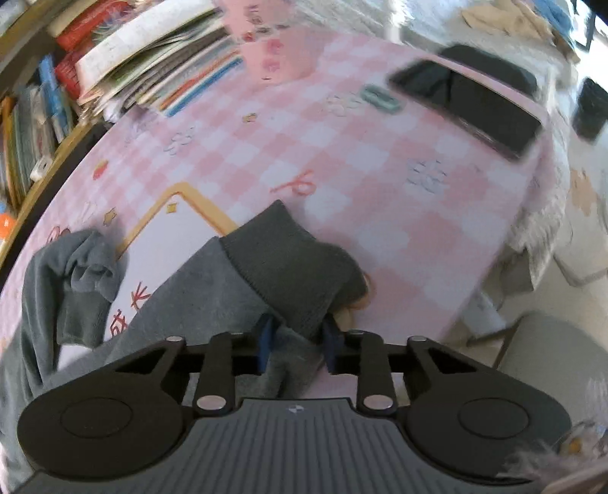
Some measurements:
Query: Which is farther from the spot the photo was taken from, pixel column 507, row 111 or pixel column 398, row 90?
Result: Pixel column 398, row 90 is deeper.
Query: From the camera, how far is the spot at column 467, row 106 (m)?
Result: Maybe 0.191 meters.
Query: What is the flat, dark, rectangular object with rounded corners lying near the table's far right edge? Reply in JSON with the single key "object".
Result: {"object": "smartphone"}
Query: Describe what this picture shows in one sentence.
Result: A black gripper is held over a grey piece of clothing on a table with a pink and white checked cover, with books, a pink cup and a phone further back.
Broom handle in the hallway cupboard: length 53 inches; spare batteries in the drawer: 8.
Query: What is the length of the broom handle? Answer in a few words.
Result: 53 inches
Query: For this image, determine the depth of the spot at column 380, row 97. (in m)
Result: 0.222 meters from the camera.
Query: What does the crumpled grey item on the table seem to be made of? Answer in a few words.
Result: Soft fabric
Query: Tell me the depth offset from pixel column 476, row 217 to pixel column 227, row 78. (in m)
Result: Looks like 0.171 meters.
